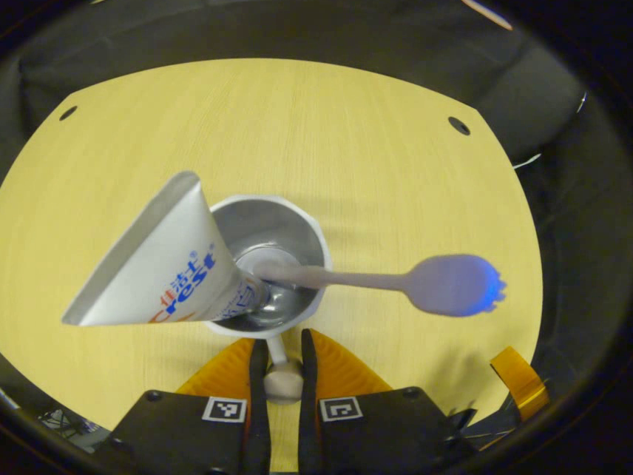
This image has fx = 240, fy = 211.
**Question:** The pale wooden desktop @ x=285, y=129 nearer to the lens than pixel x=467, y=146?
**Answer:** Yes

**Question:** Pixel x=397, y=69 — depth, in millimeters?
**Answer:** 395 mm

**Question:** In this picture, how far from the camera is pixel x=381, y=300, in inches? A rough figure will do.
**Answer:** 9 in

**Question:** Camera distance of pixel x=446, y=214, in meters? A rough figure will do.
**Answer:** 0.29 m

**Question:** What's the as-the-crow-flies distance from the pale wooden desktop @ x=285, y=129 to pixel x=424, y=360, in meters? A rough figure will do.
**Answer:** 0.38 m

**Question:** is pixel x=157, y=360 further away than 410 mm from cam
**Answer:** No

